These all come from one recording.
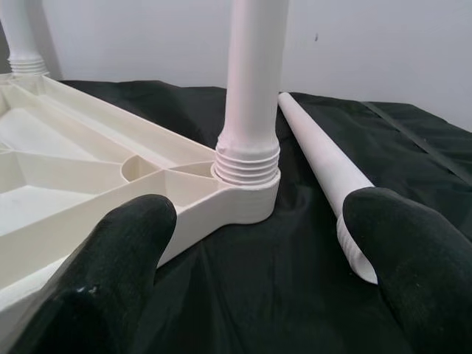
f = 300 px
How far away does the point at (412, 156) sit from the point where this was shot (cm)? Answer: By my estimate, the point at (412, 156) is 33.1 cm from the camera.
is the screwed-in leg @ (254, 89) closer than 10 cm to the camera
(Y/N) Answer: N
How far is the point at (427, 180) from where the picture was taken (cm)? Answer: From the lens, the point at (427, 180) is about 28.3 cm away.
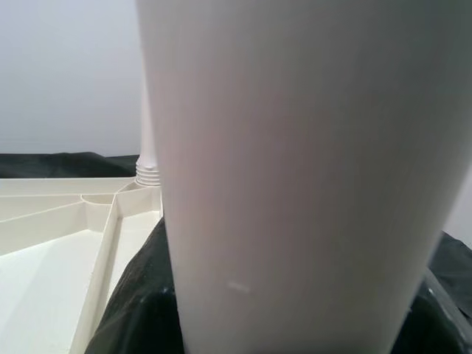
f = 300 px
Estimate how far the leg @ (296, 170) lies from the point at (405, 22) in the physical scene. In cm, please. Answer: Measured in 3D, the distance from the point at (405, 22) to the leg @ (296, 170) is 2.6 cm.
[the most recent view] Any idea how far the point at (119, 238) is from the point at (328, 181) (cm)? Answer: As the crow flies, the point at (119, 238) to the point at (328, 181) is 27.4 cm.
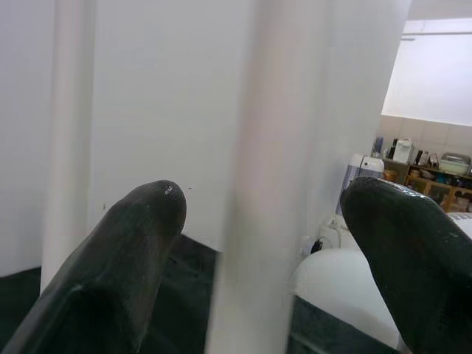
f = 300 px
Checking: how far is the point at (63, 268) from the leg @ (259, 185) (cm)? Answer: Between the point at (63, 268) and the leg @ (259, 185), the distance is 6.0 cm.
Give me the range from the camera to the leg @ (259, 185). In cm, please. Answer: The leg @ (259, 185) is at a depth of 9.8 cm.
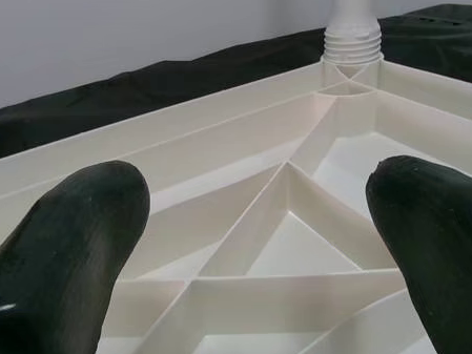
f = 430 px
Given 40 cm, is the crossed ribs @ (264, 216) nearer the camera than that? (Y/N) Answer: Y
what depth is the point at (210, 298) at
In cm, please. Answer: Along the camera's viewing axis, the point at (210, 298) is 17.4 cm out.
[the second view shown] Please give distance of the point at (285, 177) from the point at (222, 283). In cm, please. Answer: In the real scene, the point at (285, 177) and the point at (222, 283) are separated by 2.6 cm, point to point.
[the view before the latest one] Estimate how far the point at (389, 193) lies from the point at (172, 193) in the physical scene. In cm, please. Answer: The real-world distance between the point at (172, 193) and the point at (389, 193) is approximately 6.0 cm.
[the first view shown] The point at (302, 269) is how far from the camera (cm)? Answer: The camera depth at the point at (302, 269) is 17.9 cm.
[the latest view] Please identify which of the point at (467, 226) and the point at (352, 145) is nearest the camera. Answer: In the comparison between the point at (467, 226) and the point at (352, 145), the closer to the camera is the point at (467, 226).
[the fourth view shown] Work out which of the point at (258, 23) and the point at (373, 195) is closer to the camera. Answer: Comparing the point at (258, 23) and the point at (373, 195), the smaller distance from the camera belongs to the point at (373, 195).
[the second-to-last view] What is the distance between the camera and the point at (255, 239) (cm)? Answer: The point at (255, 239) sits 9.8 cm from the camera.
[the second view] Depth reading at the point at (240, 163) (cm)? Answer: By my estimate, the point at (240, 163) is 5.0 cm from the camera.
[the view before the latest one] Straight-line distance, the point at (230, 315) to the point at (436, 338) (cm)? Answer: The segment joining the point at (230, 315) and the point at (436, 338) has a length of 6.2 cm.
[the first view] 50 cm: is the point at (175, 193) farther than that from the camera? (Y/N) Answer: N
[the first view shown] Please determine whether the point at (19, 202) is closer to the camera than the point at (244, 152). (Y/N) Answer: N
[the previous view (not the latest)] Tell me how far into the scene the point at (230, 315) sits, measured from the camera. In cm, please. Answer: From the lens, the point at (230, 315) is about 10.3 cm away.
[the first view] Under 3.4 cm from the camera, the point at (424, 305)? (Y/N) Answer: N
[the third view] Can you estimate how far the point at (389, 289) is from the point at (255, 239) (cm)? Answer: The distance of the point at (255, 239) from the point at (389, 289) is about 4.0 cm.
